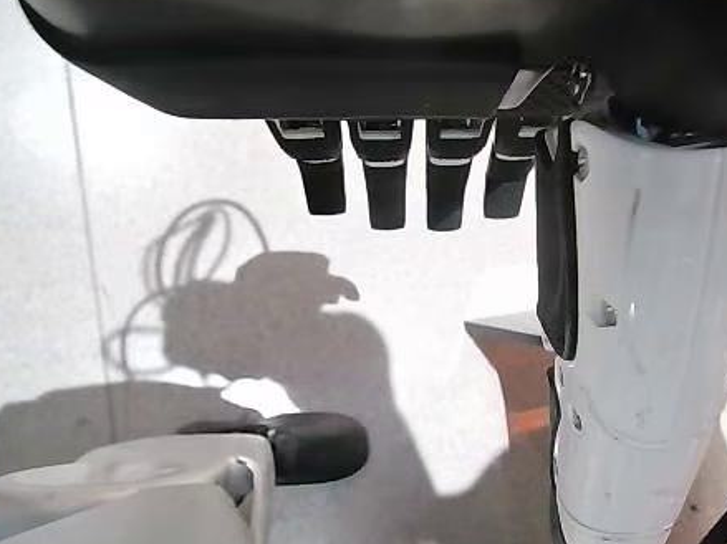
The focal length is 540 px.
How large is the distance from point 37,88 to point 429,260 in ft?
1.420

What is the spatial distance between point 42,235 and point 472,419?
1.519 ft

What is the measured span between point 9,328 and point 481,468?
473 mm

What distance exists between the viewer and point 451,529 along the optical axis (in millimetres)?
557

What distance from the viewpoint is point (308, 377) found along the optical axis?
0.558 meters

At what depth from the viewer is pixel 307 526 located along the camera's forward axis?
1.756 feet

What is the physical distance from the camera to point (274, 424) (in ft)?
1.753

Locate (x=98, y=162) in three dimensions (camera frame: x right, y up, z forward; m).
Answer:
(-0.259, 0.109, 0.560)

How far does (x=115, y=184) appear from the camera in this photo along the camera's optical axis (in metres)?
0.559

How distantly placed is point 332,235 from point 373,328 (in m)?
0.110

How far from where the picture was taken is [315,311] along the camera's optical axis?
572 millimetres

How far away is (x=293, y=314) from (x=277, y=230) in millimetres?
91

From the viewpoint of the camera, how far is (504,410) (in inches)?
23.12

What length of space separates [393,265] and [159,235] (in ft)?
0.783

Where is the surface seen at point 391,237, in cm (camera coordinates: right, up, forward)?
(3.2, 4.0, 60.3)

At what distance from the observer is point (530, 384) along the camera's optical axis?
0.597 metres

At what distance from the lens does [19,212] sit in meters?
0.539

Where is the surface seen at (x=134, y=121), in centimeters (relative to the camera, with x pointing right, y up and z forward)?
(-23.1, 15.5, 57.5)
